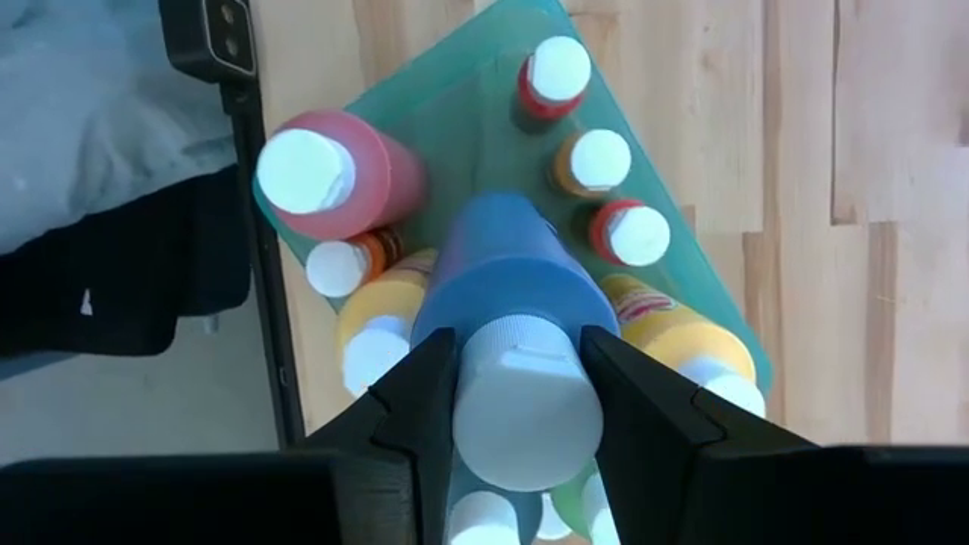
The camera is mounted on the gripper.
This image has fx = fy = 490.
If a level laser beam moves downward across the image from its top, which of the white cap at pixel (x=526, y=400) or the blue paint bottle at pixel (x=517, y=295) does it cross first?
the blue paint bottle
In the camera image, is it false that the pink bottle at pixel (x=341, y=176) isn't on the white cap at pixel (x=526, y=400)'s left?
yes
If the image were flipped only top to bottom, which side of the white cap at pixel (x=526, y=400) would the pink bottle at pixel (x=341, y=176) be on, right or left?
left
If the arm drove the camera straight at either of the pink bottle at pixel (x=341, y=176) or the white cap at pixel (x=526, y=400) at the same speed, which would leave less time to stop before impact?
the white cap
